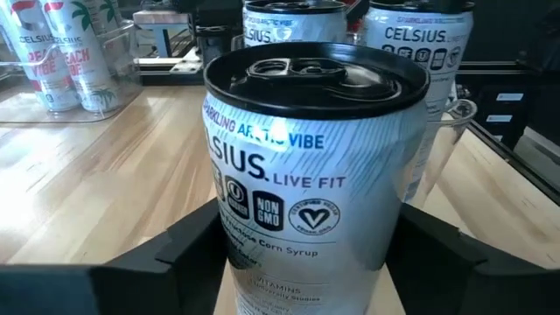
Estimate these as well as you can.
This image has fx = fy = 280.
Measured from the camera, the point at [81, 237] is 0.222 meters away.
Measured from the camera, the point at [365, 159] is 0.056 meters away.
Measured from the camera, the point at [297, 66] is 0.078 meters away.
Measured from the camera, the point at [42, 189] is 0.270 meters away.
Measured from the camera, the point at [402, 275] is 0.086 meters away.
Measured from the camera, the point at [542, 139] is 2.024 meters away.
